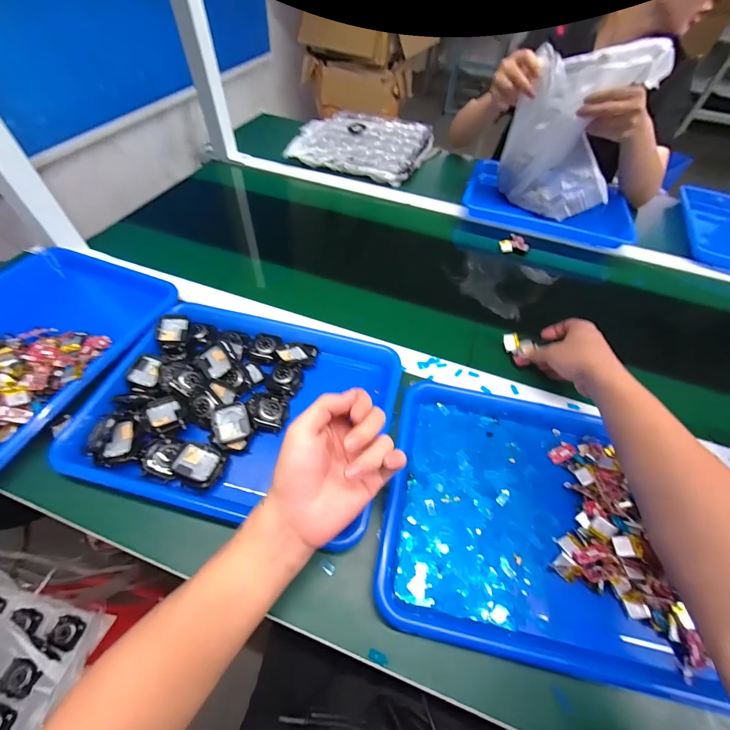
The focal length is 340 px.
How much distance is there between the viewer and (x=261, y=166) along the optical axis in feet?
2.616

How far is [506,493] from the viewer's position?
0.365 meters

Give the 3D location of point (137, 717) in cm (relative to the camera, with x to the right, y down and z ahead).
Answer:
(-15.1, 23.4, 22.3)

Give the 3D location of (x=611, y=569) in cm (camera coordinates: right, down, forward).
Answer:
(23.3, 19.3, 31.7)

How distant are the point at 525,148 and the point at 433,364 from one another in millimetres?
499

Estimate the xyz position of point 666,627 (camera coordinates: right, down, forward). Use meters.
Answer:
(0.268, 0.234, 0.300)

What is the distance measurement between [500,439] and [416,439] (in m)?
0.103

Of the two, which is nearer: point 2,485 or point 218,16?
point 2,485

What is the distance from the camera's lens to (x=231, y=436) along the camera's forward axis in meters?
0.381

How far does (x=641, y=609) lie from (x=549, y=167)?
27.83 inches

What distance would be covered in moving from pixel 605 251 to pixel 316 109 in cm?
168.2

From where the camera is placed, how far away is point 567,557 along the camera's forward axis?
0.329 metres

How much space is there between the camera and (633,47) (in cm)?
50.4

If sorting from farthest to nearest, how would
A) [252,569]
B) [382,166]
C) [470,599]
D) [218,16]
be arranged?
1. [218,16]
2. [382,166]
3. [470,599]
4. [252,569]

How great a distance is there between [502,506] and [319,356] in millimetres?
283

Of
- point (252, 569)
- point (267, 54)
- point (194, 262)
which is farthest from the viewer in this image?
point (267, 54)

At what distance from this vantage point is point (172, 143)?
1301 millimetres

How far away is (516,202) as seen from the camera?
0.701 m

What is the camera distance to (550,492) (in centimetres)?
37.0

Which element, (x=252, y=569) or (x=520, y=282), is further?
(x=520, y=282)

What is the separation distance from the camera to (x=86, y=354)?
1.374ft

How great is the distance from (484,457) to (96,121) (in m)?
1.478

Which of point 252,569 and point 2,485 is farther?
point 2,485
